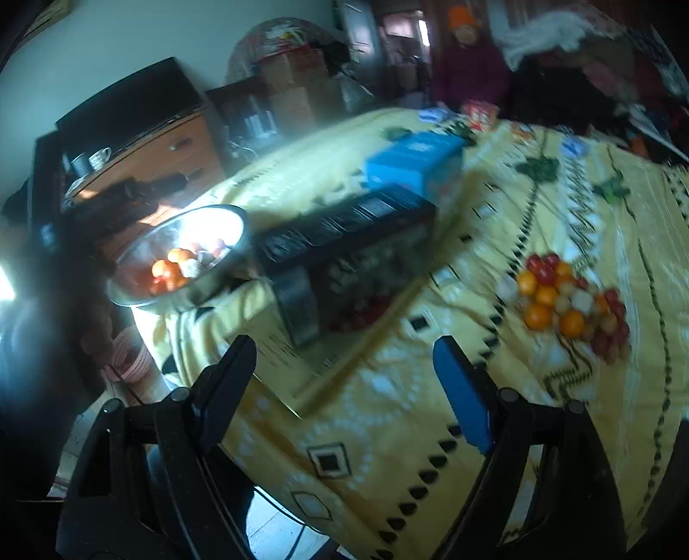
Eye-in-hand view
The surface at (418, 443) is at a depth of twenty centimetres.
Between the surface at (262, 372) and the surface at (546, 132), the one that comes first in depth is the surface at (262, 372).
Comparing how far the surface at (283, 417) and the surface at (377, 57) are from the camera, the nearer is the surface at (283, 417).
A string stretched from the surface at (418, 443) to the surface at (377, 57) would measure two hundred ninety-six centimetres.
